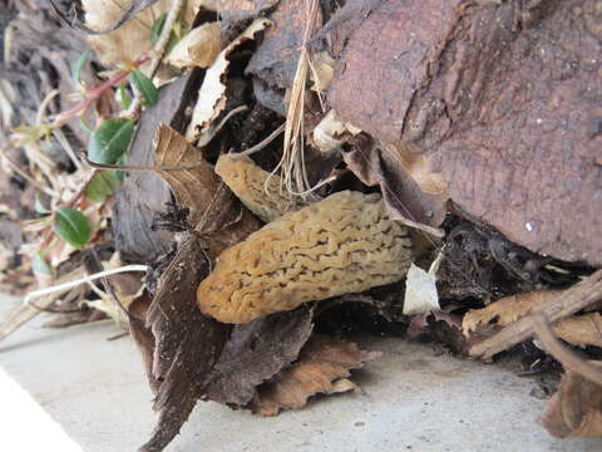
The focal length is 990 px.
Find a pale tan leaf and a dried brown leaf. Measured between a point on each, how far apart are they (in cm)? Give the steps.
Pale tan leaf: pixel (312, 374), depth ≈ 24.1 cm
Dried brown leaf: pixel (201, 192), depth ≈ 26.6 cm
Gap across the image ≈ 5.4 cm
Depth gap = 26.6 − 24.1 = 2.5 cm
Straight-line distance = √(gap across the image² + depth gap²) = √(5.4² + 2.5²) = 6.0 cm
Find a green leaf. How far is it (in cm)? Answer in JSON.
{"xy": [110, 141], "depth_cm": 30.3}
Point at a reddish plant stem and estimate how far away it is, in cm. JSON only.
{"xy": [95, 94], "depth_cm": 32.9}
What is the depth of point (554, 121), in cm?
20.3
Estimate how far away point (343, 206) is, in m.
0.246
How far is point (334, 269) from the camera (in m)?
0.242
